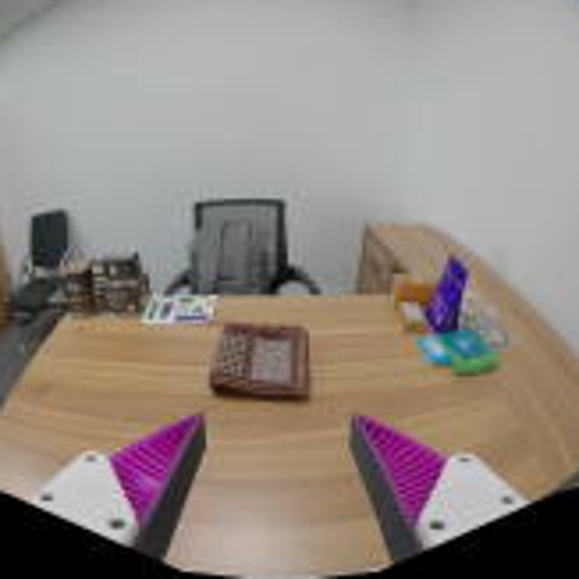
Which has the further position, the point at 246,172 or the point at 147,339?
the point at 246,172

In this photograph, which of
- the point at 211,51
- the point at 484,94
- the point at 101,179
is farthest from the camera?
the point at 101,179

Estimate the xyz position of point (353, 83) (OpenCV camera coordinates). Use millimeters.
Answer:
(399, -1267, 1570)

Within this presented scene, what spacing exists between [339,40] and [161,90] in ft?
3.643

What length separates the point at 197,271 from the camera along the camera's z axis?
4.006ft

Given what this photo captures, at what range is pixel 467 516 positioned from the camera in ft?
0.191

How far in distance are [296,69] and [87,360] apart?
5.891 feet

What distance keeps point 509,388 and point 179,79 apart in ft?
6.730

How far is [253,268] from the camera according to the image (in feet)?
4.136

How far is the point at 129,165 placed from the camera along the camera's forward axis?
1611 millimetres

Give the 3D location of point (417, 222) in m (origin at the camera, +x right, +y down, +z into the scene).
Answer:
(0.815, -0.435, 1.837)

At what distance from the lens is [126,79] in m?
1.347

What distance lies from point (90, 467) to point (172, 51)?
2.025m

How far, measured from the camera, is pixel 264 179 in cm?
179.7

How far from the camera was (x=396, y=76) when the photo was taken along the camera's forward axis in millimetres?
1561

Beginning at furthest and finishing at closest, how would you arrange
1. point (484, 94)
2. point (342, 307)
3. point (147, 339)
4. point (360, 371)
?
point (484, 94) > point (342, 307) > point (147, 339) > point (360, 371)

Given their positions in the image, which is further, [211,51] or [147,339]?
[211,51]

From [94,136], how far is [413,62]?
6.938ft

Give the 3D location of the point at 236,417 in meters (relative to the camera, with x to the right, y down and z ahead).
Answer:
(-0.094, 0.226, 0.513)

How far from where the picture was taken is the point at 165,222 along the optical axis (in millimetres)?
1818

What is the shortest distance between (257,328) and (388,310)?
1.302 feet

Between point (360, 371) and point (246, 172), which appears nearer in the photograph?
point (360, 371)

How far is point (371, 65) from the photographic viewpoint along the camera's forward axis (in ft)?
4.974
